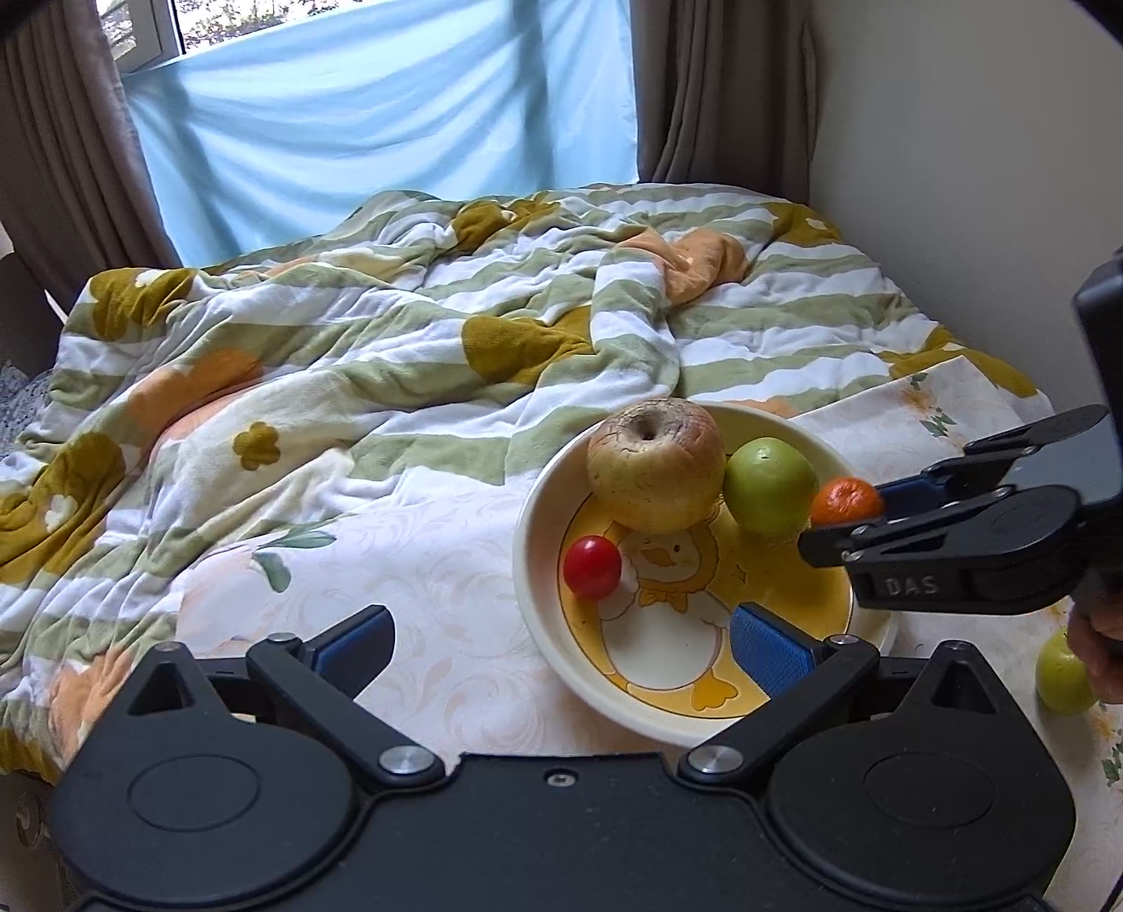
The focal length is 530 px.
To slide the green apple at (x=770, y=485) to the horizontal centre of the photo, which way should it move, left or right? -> left
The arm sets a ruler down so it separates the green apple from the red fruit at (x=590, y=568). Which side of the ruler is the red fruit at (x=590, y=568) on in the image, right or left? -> left
